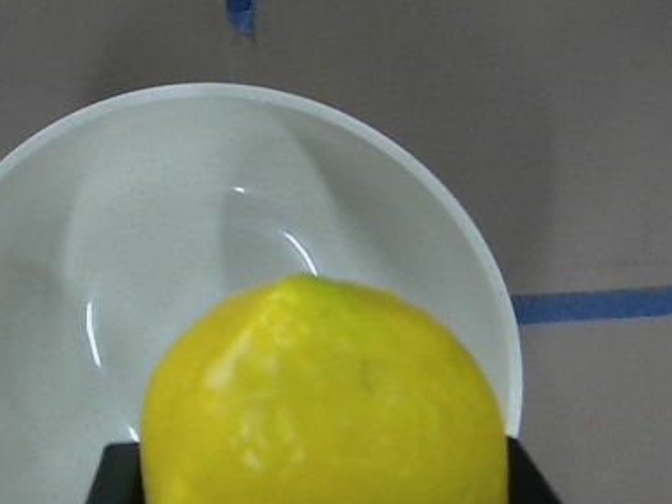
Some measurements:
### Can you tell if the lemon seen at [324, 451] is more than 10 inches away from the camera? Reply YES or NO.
NO

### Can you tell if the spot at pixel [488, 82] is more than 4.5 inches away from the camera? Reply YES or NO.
YES

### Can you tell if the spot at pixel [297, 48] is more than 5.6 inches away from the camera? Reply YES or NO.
YES

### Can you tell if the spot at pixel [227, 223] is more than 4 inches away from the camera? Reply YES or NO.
YES

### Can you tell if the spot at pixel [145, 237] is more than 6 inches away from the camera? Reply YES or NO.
YES

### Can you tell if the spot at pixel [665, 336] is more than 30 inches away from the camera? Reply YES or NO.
NO

